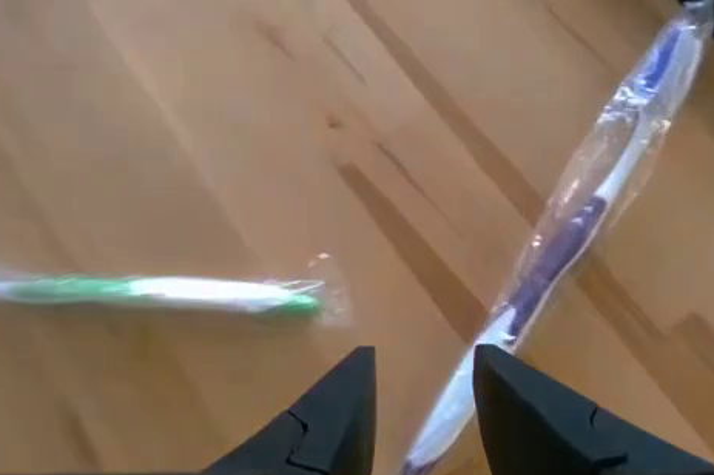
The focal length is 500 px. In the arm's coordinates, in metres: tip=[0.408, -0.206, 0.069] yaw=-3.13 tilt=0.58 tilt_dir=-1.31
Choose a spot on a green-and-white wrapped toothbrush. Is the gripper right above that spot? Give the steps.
Green-and-white wrapped toothbrush: at (113, 289)
Going straight down, the gripper lands at: (445, 369)
Gap right in the picture ~ -0.127 m
Gap up in the picture ~ 0.030 m
Picture right, in the arm's axes = (cos(yaw), sin(yaw)) = (cos(-3.13), sin(-3.13)) = (-1.000, -0.012)
Picture up, in the arm's axes = (-sin(yaw), cos(yaw)) = (0.012, -1.000)
Move = gap right * picture right + gap up * picture up = -0.127 * (-1.000, -0.012) + 0.030 * (0.012, -1.000) = (0.127, -0.028) m
Goal = tip + move = (0.408, -0.206) + (0.127, -0.028) = (0.535, -0.234) m
Distance to move = sqrt(0.127**2 + (-0.028)**2) = 0.130 m
Lined up (within 0.02 m)? 0.130 >= 0.02, so no
